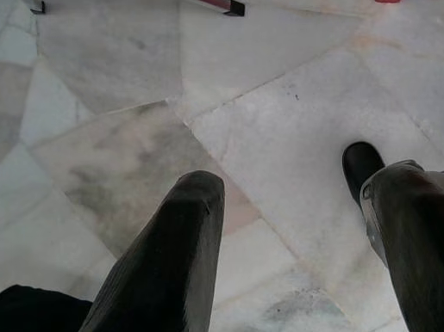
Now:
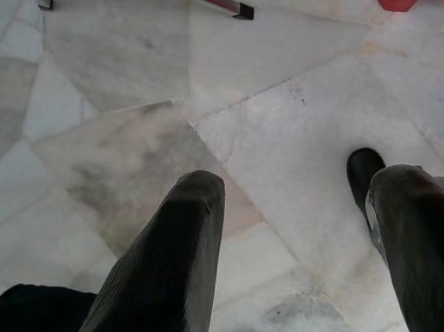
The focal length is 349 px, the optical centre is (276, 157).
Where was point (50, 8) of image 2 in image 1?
[42, 11]
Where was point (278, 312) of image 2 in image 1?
[279, 310]
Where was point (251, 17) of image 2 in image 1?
[242, 14]
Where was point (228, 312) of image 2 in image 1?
[229, 311]
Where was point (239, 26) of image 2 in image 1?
[230, 23]
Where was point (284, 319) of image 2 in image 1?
[284, 317]
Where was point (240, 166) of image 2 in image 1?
[235, 164]
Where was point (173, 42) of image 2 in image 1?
[165, 42]
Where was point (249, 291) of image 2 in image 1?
[249, 289]
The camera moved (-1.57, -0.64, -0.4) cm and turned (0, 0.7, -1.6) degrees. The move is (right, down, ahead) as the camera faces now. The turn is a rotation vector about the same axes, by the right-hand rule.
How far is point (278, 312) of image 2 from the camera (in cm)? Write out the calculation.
Match in image 1: (279, 310)
Lens distortion: small
Corrected for the turn = (279, 310) rotated by (0, -0.7, 1.6) degrees = (270, 310)
Shift in x = 270 − 278 = -8 px, too small to triangulate
Depth ≈ 66.8 cm
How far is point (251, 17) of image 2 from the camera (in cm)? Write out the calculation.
Match in image 1: (242, 14)
Lens distortion: small
Corrected for the turn = (242, 14) rotated by (0, -0.7, 1.6) degrees = (242, 13)
Shift in x = 242 − 251 = -9 px, too small to triangulate
Depth ≈ 62.8 cm
